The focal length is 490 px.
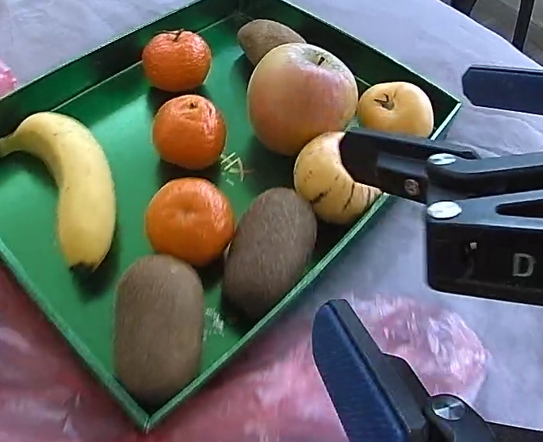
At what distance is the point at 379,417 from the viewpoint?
87 mm

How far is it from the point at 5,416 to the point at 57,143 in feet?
0.505

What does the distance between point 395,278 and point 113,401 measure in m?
0.157

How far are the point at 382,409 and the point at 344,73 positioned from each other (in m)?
0.246

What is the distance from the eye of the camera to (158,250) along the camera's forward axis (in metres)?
0.240

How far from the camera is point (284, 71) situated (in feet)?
0.927

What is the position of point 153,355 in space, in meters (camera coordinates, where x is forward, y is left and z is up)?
(0.197, 0.048, -0.058)

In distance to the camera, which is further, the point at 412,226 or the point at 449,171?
the point at 412,226

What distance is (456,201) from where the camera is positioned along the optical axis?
0.110 meters

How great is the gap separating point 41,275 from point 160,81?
160mm

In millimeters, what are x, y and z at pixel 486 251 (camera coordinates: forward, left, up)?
(103, -49, -8)

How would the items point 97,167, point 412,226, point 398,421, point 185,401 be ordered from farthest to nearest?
point 412,226 > point 97,167 > point 185,401 > point 398,421

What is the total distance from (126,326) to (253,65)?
23.9 centimetres

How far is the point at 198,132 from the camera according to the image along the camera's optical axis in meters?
0.278

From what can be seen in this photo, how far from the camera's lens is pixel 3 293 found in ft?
0.708

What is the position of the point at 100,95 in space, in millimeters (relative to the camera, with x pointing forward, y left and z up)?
(324, 120, 90)

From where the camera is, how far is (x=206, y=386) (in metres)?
0.199

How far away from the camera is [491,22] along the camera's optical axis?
1544 millimetres

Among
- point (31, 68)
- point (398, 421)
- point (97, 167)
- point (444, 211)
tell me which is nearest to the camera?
point (398, 421)

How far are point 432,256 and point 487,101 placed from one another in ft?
0.427

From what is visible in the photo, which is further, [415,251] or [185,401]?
[415,251]

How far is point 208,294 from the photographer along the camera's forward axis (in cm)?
24.3

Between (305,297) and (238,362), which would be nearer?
(238,362)
